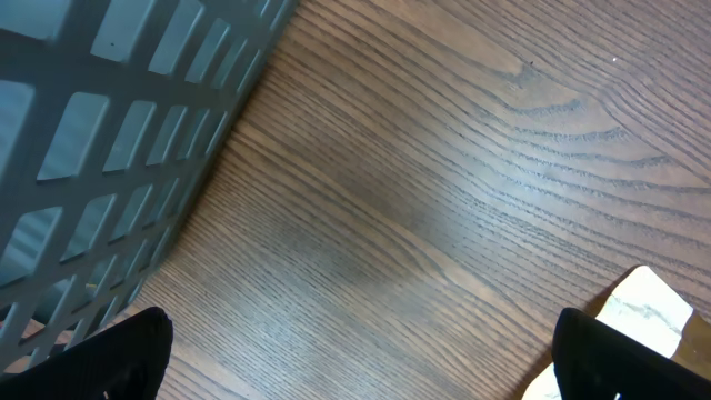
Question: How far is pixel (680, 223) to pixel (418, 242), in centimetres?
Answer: 15.7

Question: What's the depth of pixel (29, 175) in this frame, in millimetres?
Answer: 89

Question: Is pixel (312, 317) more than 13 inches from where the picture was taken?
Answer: nope

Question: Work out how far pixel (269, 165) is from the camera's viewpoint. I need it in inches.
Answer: 9.4

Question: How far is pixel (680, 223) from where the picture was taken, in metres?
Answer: 0.215

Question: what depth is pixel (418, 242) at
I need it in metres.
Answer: 0.234

